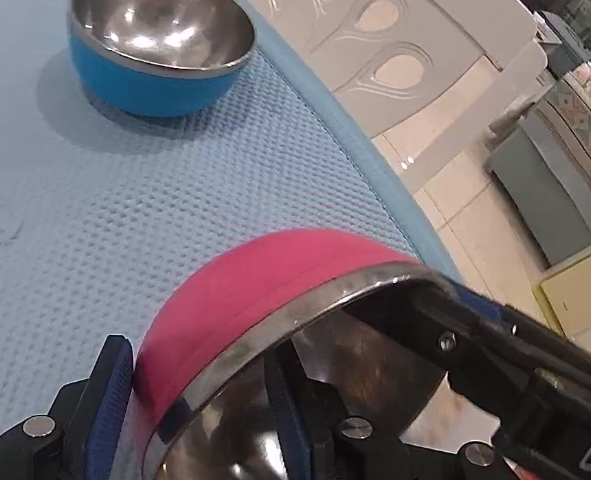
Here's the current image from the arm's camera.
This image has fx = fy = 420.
What distance separates the blue bowl at (160, 36) from the camera (inches)? Tell me briefly.
The distance from the camera to the blue bowl at (160, 36) is 9.6 inches.
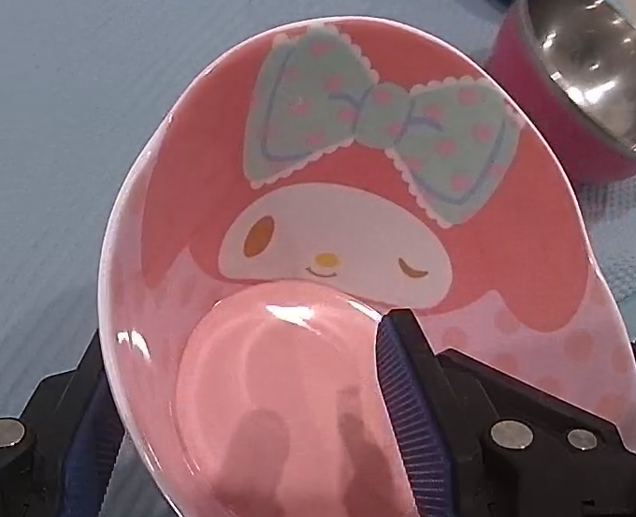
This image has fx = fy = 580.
What distance separates the pink cartoon bowl at (357, 261) from the camera (inches)? Tell me briefly.
The distance from the camera to the pink cartoon bowl at (357, 261) is 6.3 inches.
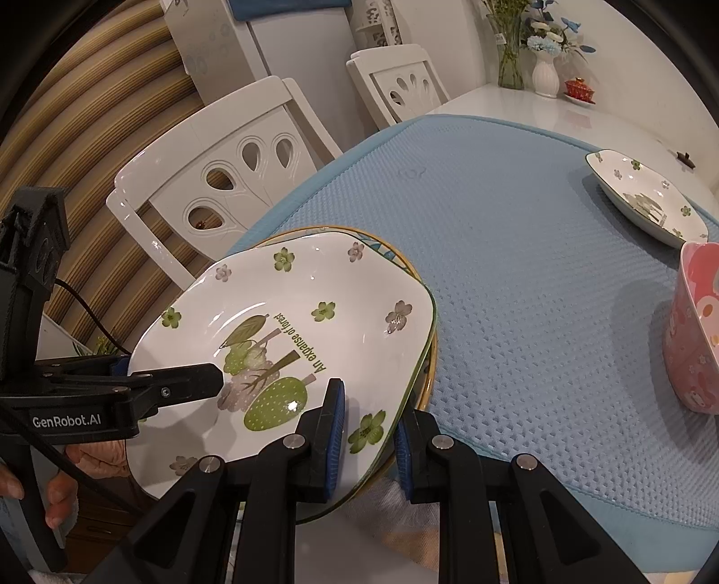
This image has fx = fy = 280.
What distance separates the counter at (517, 108) from the camera (inches)? Tell me briefly.
The distance from the camera to the counter at (517, 108) is 16.4 inches.
